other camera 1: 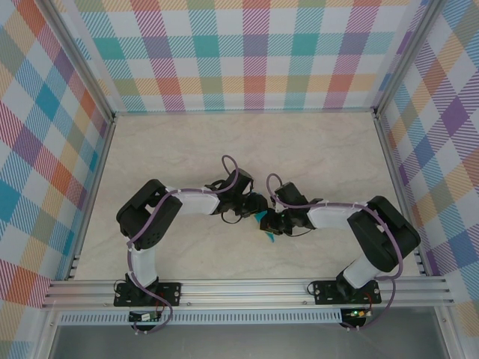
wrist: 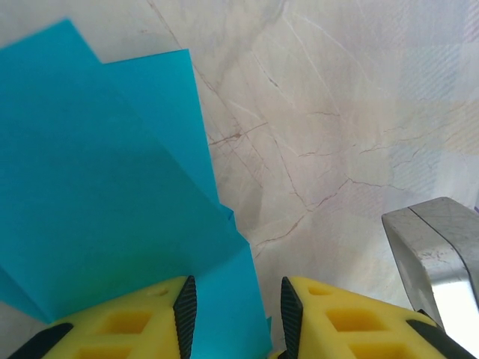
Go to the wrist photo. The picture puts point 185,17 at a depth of 7 cm.
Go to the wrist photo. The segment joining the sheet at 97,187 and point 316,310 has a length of 6 cm.
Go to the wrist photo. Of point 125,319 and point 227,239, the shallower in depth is point 125,319.
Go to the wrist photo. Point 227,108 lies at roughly 9 cm from the camera.
